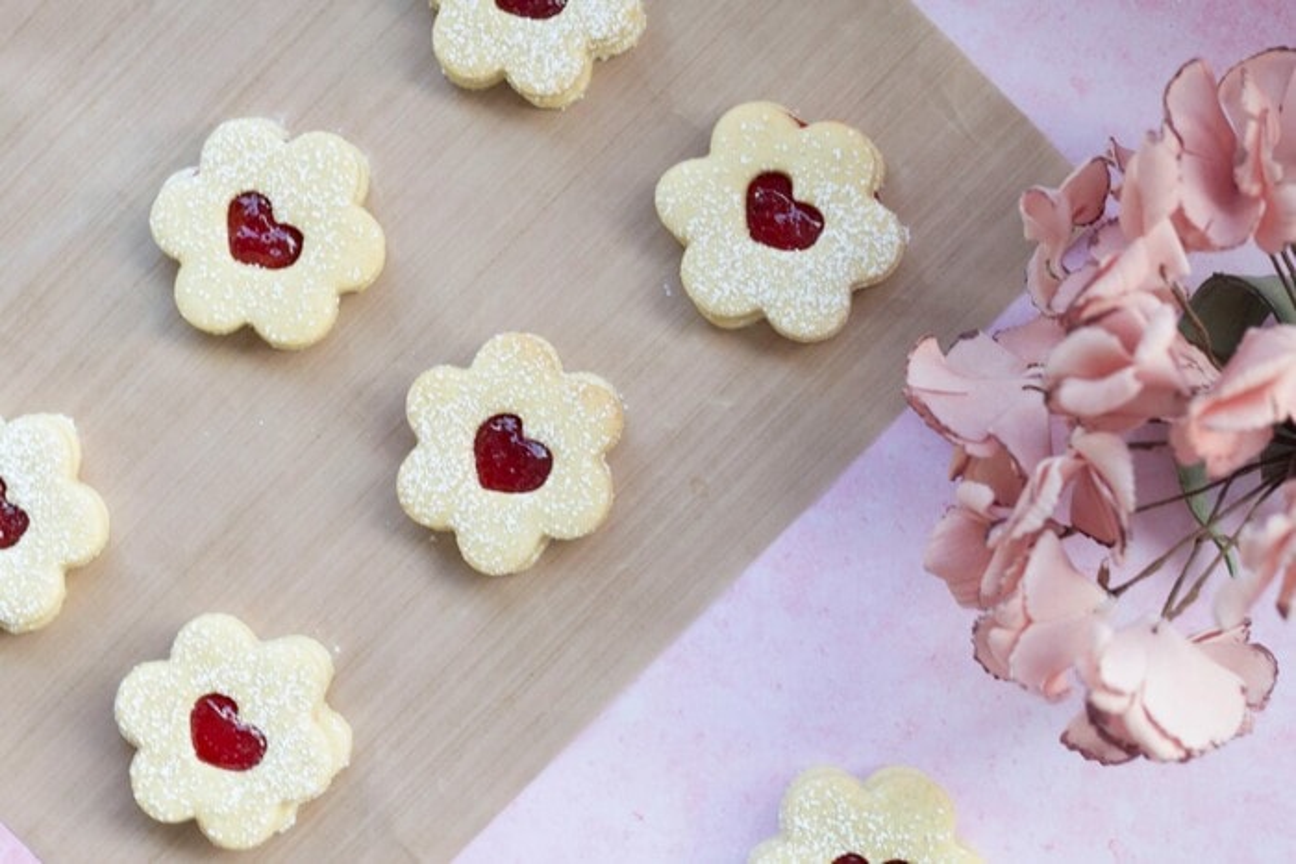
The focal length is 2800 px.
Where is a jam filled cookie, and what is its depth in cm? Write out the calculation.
Location: (510, 452)
Endpoints: (463, 555), (556, 354)
Apparent size = √((556 - 463)² + (555 - 354)²) = 221 px
Actual size ≈ 5.5 cm
Distance from the camera = focal length · actual size / apparent size = 2800 · 5.5 / 221 = 69.7 cm
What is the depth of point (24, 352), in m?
0.71
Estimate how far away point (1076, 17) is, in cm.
70.5
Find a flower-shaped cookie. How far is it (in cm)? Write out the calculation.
Location: (780, 222)
Endpoints: (680, 163), (880, 280)
Apparent size = √((880 - 680)² + (280 - 163)²) = 232 px
Actual size ≈ 5.7 cm
Distance from the camera = focal length · actual size / apparent size = 2800 · 5.7 / 232 = 68.8 cm
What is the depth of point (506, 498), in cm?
69.2
